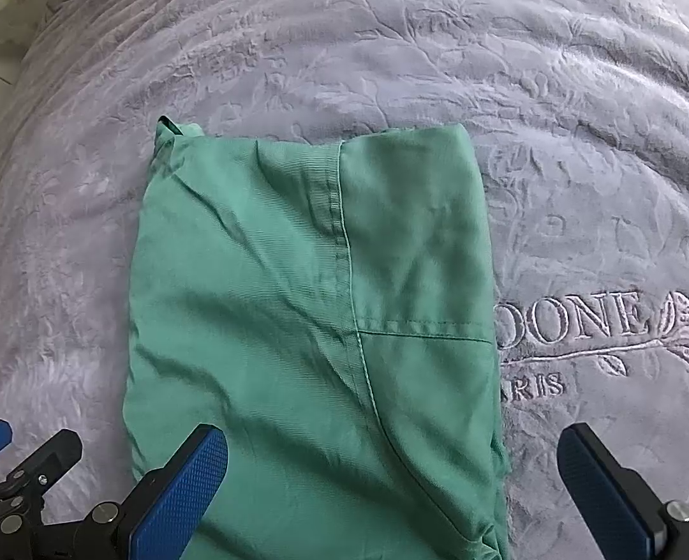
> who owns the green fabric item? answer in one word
unknown
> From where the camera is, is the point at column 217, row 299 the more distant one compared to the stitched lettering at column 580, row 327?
Yes
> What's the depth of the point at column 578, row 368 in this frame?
18.8 cm
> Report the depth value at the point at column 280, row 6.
34.9 cm
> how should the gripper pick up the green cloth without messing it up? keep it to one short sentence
pinch through all the folded layers and lift slowly so it doesn't come unfolded.
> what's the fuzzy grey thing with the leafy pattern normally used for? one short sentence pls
it looks like a soft blanket or bed cover, normally used for keeping warm or covering a bed.
